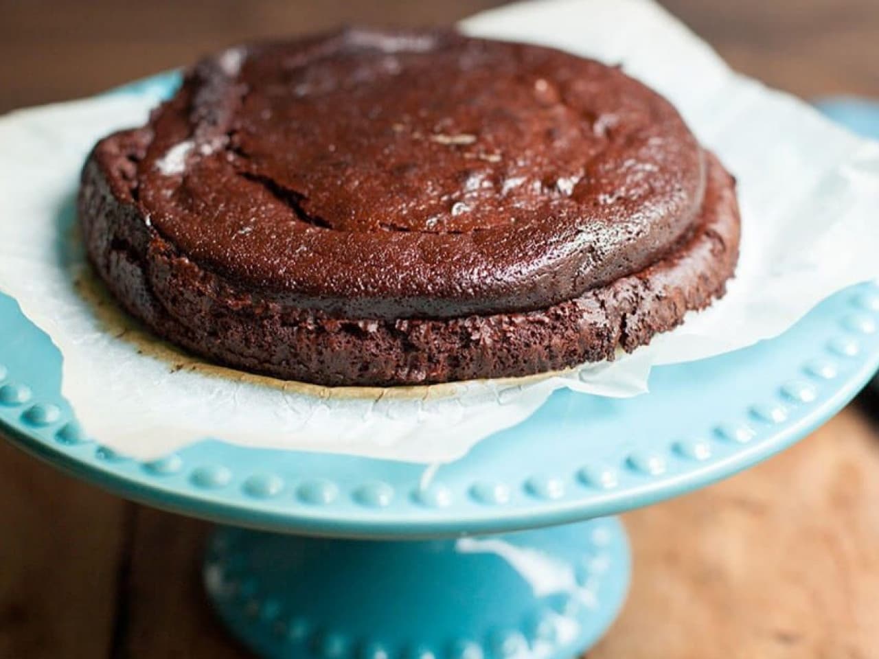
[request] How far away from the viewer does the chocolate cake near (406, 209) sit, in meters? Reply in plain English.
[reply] The chocolate cake near (406, 209) lies at roughly 0.532 m from the camera.
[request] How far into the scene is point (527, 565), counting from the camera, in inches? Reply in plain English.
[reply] Looking through the camera, point (527, 565) is about 24.4 in away.
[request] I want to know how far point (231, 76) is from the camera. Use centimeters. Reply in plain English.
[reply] The z-distance from the camera to point (231, 76) is 62.4 cm.
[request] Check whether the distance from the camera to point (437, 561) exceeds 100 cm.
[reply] no
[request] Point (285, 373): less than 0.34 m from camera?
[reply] no
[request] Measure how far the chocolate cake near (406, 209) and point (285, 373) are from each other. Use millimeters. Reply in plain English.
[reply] The estimated distance from point (285, 373) to the chocolate cake near (406, 209) is 62 mm.
